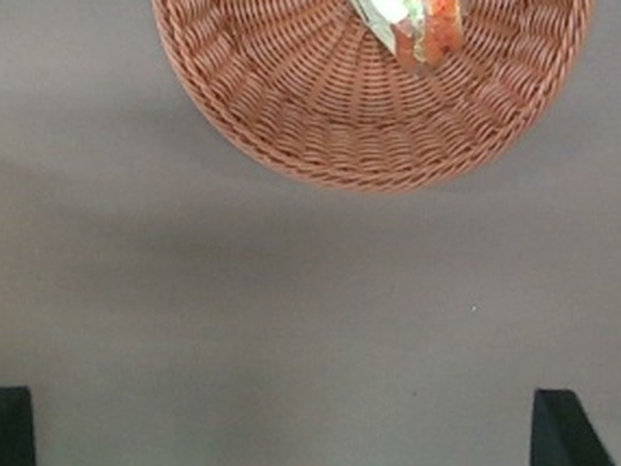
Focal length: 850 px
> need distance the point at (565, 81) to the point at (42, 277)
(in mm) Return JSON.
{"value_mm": 433}
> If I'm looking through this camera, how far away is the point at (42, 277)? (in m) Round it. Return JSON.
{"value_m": 0.69}
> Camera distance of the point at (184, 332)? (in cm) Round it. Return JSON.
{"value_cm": 70}
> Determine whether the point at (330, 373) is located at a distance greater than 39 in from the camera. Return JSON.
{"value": false}
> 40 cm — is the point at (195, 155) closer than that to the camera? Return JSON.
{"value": false}
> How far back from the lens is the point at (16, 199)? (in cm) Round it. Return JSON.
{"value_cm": 67}
